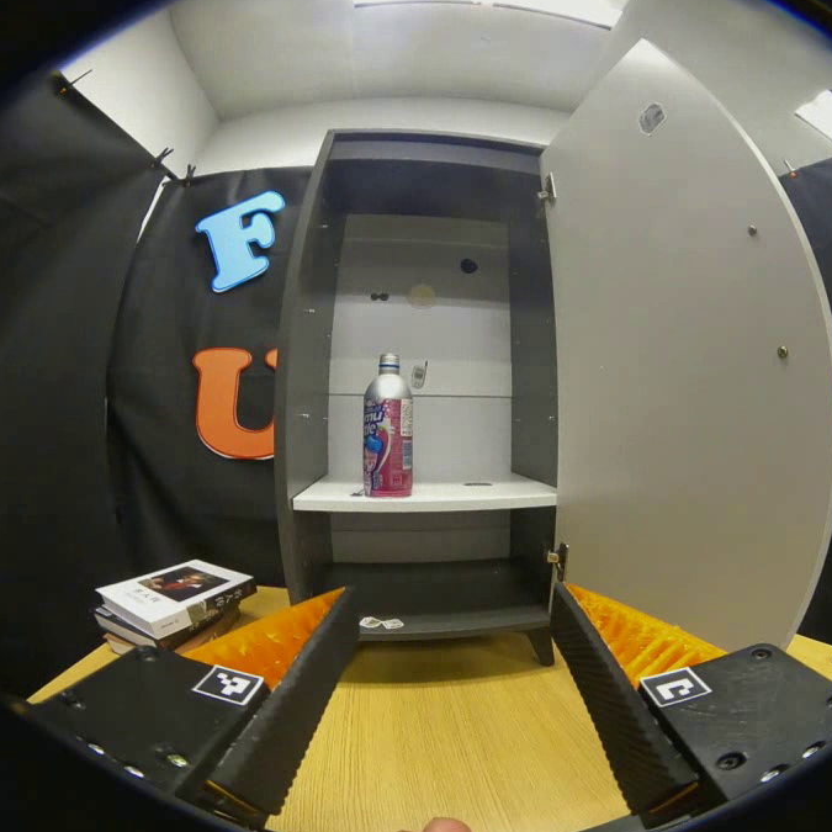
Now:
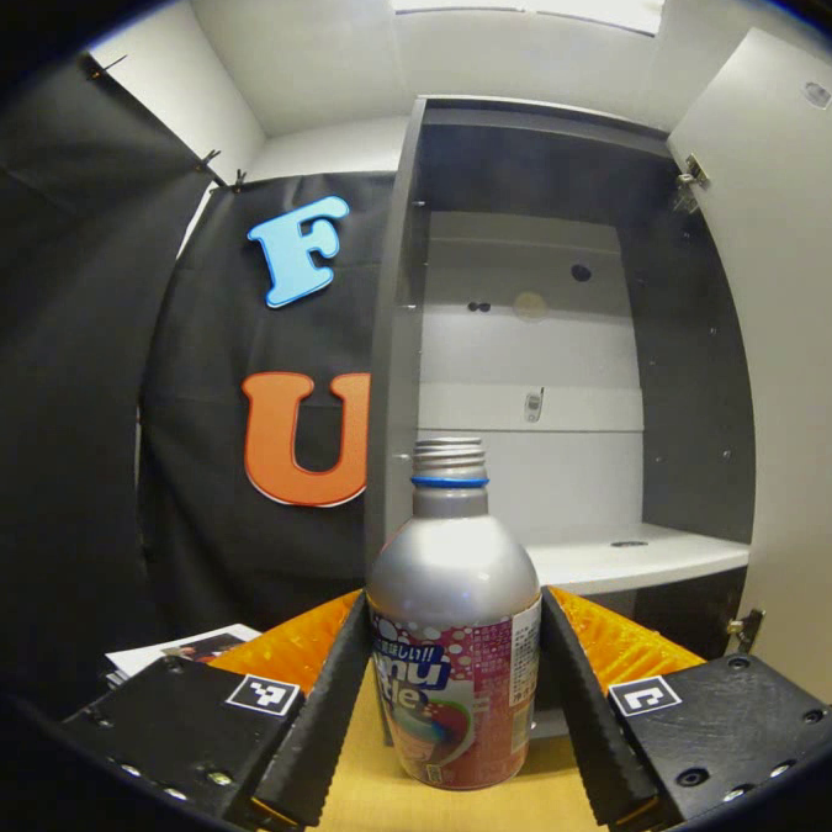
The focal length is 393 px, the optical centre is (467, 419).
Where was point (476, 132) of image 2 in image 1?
[371, 162]
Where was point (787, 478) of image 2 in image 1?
[579, 439]
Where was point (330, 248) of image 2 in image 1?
[267, 239]
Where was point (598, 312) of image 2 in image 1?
[480, 299]
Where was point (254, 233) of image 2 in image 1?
[201, 226]
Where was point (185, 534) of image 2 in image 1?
[149, 489]
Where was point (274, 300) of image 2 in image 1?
[218, 285]
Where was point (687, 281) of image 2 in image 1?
[539, 280]
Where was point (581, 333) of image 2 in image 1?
[464, 316]
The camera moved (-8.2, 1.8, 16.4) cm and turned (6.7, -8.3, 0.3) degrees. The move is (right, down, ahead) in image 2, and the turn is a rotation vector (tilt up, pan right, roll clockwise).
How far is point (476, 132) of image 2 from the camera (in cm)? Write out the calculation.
Match in image 1: (371, 162)
Lens distortion: too large to triangulate
Estimated depth ≈ 36.7 cm
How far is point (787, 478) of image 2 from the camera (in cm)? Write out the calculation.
Match in image 1: (579, 439)
Lens distortion: too large to triangulate
Estimated depth ≈ 25.5 cm
